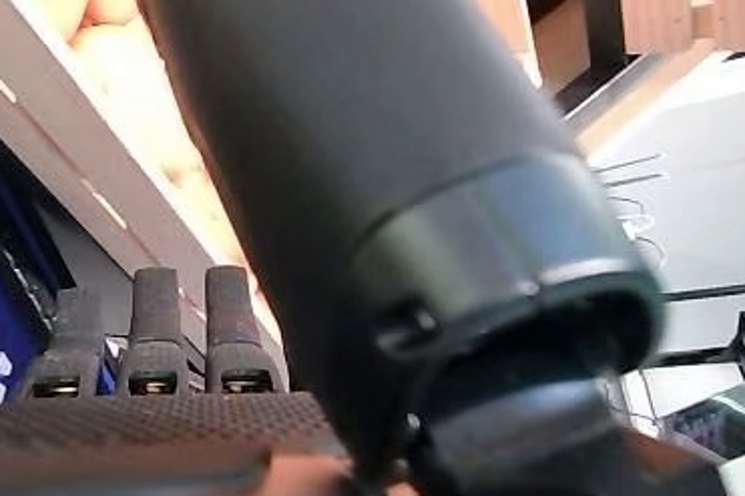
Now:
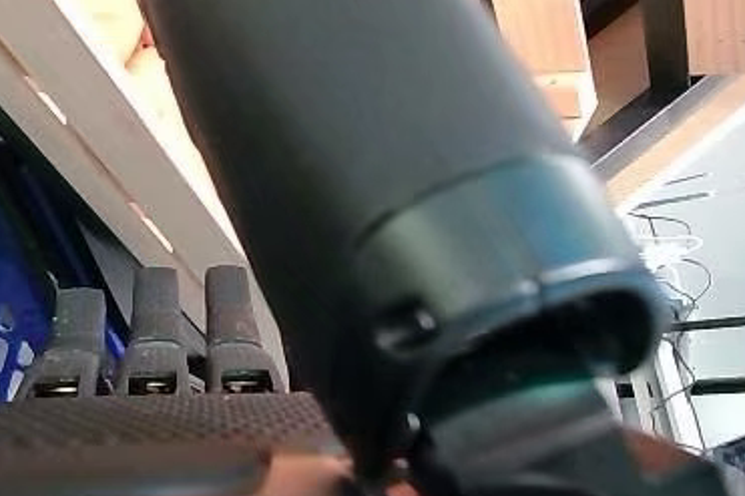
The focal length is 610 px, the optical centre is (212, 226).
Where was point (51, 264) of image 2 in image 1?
[7, 244]
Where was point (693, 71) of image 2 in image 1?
[630, 50]
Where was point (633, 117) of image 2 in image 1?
[573, 96]
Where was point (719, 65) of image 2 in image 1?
[654, 45]
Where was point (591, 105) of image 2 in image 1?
[535, 85]
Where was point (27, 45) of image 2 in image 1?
out of view
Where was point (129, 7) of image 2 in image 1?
out of view
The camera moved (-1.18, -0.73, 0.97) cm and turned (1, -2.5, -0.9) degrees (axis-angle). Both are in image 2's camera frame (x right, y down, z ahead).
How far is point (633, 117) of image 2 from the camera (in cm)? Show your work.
Same point in image 1: (573, 96)
Lens distortion: small
Corrected for the turn = (573, 96) rotated by (-1, 2.5, 0.9) degrees = (611, 110)
Disparity in x = 611 - 633 = -22 px
Pixels from centre = 611 - 212 = 399 px
Depth = (focal length * move right - pixels from centre * move ahead) / disparity = (610 * (-1.18) - 399 * 0.97) / (-22) = (-719.8 - 387.03) / (-22) = -1106.83 / (-22) = 50.3 cm
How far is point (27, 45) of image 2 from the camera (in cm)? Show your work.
Same point in image 1: out of view, so can't triangulate
Estimated depth ~ 24.1 cm
